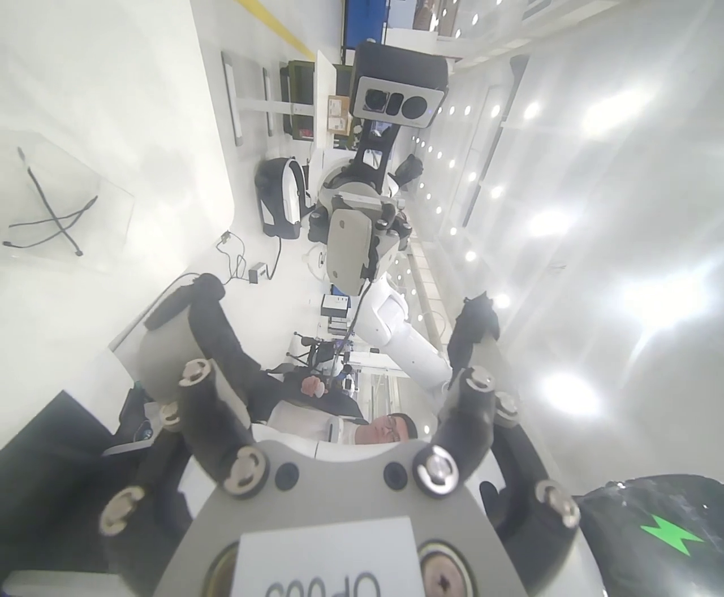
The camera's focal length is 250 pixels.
1. Measure the spot at x=544, y=217 to the spot at x=82, y=581, straight line. Give it in feet. Reply in plain English.
The straight-line distance between the spot at x=544, y=217 and the spot at x=82, y=581 is 17.4 ft.
2. Please tell me the depth of the spot at x=455, y=116 as seen from the camera. Give it in feet. Reply in plain English.
The spot at x=455, y=116 has a depth from the camera of 19.7 ft.
3. Which object, the spot at x=248, y=281 or the spot at x=636, y=570, has more distance to the camera? Reply in plain English.
In terms of distance to the camera, between the spot at x=248, y=281 and the spot at x=636, y=570 the larger belongs to the spot at x=248, y=281.
4. Which object has the greater depth, the spot at x=246, y=109 or the spot at x=82, y=581? Reply in plain English.
Comparing the spot at x=246, y=109 with the spot at x=82, y=581, the object at greater depth is the spot at x=246, y=109.
5. Give the depth of the spot at x=544, y=217 relative to the camera. Give it in feet. Reply in plain English.
The estimated depth of the spot at x=544, y=217 from the camera is 13.1 ft.
